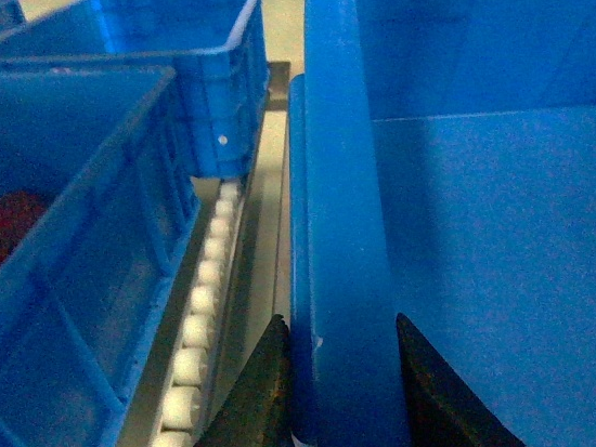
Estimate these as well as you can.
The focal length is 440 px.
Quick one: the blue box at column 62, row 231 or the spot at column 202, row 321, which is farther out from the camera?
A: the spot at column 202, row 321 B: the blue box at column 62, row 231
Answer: A
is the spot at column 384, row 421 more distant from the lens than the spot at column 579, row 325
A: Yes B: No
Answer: B
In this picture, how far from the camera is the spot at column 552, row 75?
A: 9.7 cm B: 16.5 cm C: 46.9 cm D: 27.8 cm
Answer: D
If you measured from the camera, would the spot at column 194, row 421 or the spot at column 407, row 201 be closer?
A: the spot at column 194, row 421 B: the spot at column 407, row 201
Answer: B
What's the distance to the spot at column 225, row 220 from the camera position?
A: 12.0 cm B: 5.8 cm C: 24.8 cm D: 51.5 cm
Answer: D
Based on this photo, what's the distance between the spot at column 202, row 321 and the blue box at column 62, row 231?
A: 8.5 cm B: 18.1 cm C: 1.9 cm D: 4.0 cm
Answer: B
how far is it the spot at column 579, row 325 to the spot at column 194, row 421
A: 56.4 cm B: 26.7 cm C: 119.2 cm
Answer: B
